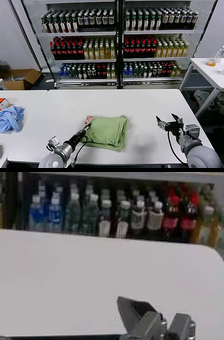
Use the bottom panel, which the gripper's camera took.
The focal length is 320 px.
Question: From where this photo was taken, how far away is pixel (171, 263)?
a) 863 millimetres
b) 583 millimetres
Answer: b)

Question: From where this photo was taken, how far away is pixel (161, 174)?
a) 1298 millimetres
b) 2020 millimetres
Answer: a)

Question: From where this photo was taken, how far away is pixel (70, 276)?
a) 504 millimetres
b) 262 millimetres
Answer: a)

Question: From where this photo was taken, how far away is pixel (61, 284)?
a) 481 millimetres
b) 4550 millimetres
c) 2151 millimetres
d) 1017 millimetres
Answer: a)

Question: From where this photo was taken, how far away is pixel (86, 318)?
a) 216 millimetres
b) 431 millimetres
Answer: b)

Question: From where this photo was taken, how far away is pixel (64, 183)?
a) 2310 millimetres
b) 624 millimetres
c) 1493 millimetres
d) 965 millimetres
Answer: c)

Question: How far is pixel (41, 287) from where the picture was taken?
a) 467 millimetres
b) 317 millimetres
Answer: a)

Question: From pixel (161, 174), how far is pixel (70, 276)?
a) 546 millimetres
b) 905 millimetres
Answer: b)

